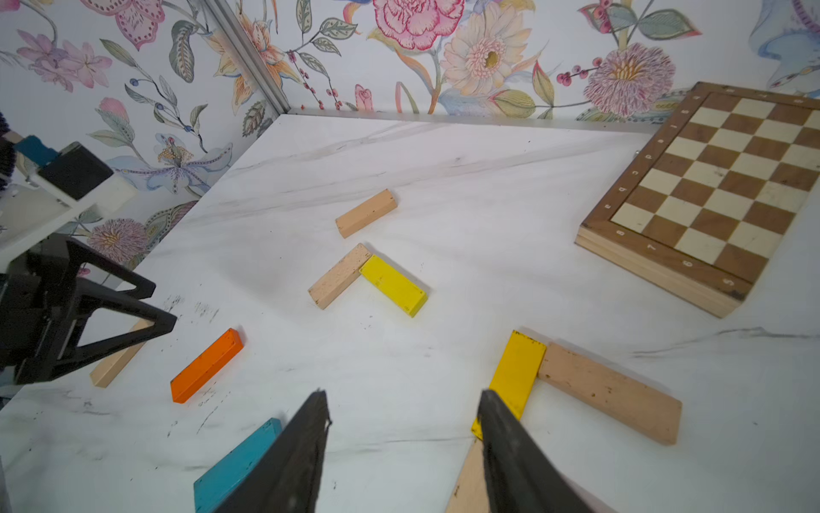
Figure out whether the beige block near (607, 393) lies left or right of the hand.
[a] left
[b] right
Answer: [b]
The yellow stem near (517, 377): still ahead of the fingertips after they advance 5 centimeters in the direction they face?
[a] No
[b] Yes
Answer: [b]
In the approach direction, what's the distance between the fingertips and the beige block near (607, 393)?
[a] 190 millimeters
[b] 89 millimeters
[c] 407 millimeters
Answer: [b]
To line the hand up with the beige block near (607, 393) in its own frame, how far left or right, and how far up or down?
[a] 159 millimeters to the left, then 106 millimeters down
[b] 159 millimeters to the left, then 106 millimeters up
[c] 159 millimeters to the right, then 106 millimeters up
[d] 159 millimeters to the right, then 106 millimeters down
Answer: [d]
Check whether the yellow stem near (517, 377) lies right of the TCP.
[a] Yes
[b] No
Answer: [a]
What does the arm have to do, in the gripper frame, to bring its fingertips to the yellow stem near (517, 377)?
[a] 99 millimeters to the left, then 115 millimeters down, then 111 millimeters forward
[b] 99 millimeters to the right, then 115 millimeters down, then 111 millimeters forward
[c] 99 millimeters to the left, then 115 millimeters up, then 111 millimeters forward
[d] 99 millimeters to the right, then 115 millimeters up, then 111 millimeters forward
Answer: [b]
